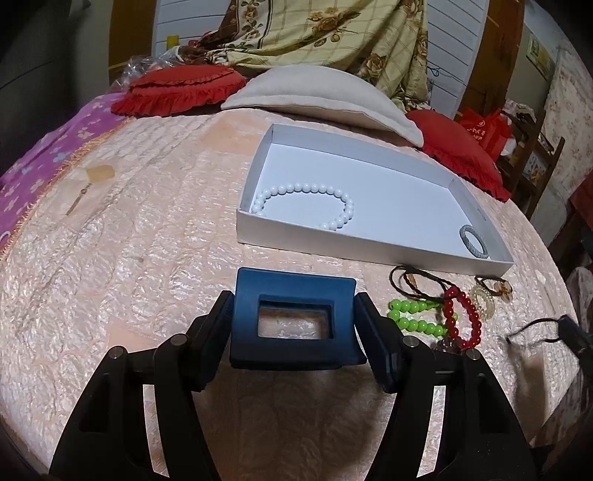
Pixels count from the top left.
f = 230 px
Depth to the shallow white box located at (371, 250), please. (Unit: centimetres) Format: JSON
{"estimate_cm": 17.9}
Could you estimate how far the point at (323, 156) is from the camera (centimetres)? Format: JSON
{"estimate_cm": 31.5}
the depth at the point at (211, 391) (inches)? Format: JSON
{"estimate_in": 4.1}
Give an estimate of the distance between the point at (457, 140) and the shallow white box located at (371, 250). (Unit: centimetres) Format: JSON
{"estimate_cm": 53.4}
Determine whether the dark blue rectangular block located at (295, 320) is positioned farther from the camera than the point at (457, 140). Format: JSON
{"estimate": false}
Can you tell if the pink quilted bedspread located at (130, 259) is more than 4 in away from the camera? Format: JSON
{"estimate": true}
